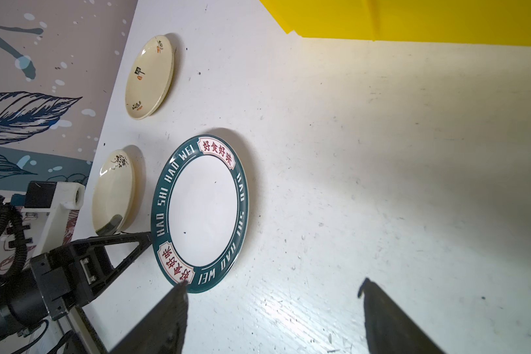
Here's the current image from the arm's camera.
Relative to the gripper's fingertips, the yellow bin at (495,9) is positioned 13.2 centimeters to the right, 10.9 centimeters up and 9.7 centimeters forward.
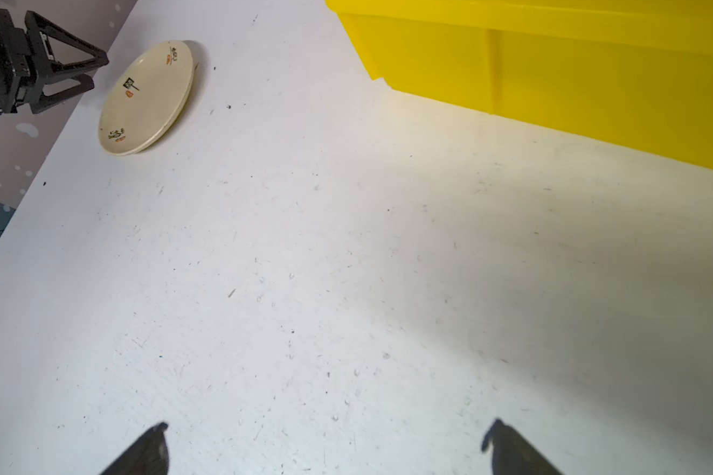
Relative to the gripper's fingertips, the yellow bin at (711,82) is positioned 15.2 centimeters to the right, 7.5 centimeters up and 9.5 centimeters forward.
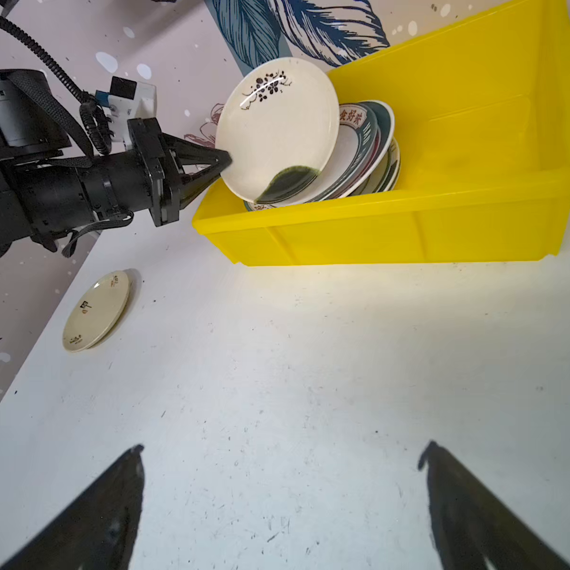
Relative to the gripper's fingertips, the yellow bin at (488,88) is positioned 23.5 centimeters to the right, 11.0 centimeters up and 36.7 centimeters forward.
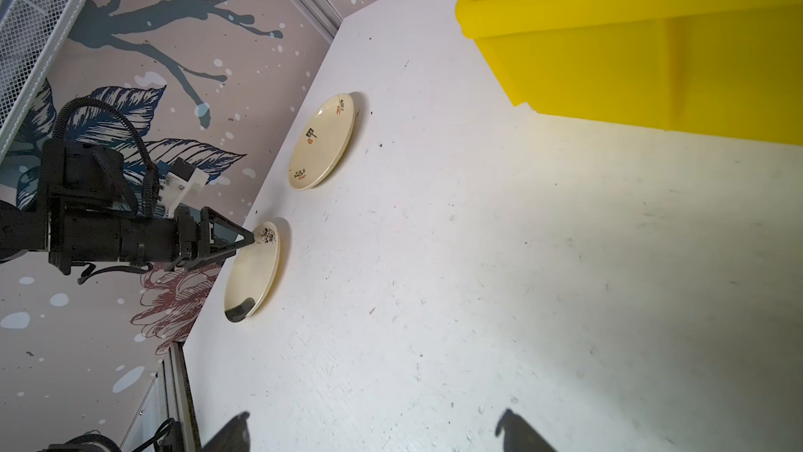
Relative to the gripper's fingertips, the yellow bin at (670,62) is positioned 12.6 centimeters to the right, 10.1 centimeters up and 8.9 centimeters forward.
